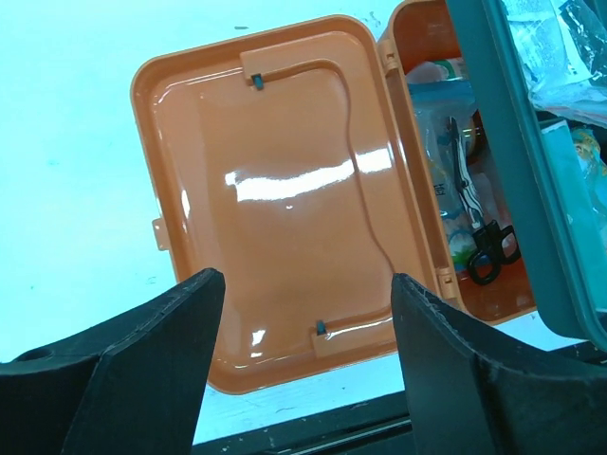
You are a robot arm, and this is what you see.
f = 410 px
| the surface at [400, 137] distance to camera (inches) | 10.1 |
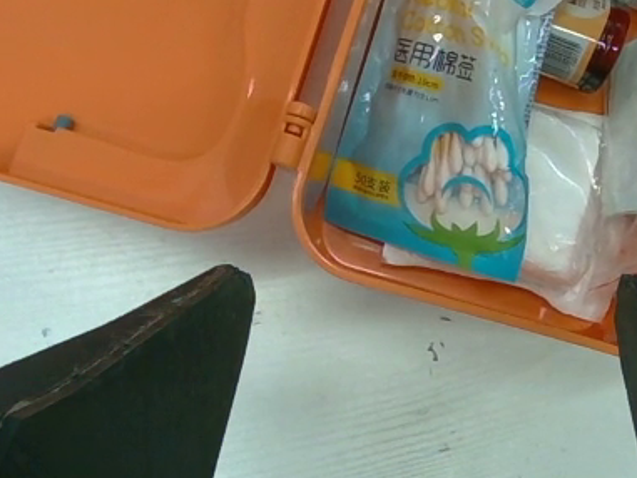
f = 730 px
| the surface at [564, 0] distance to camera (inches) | 11.6 |
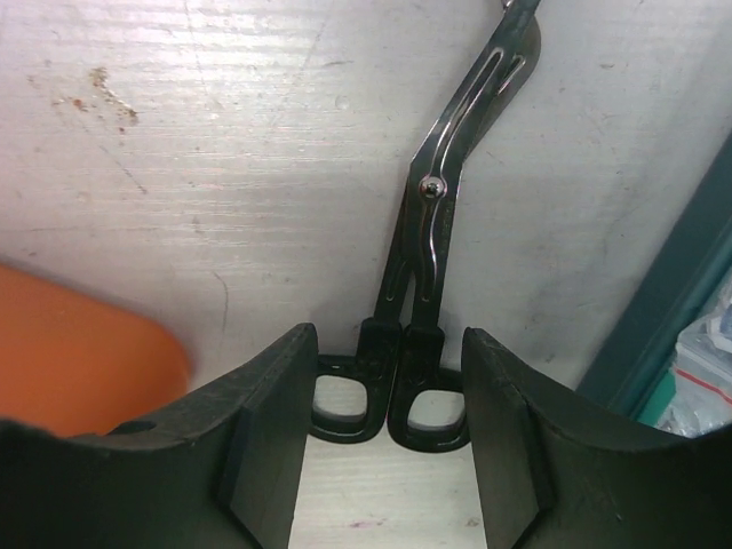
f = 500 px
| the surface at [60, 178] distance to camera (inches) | 5.4 |
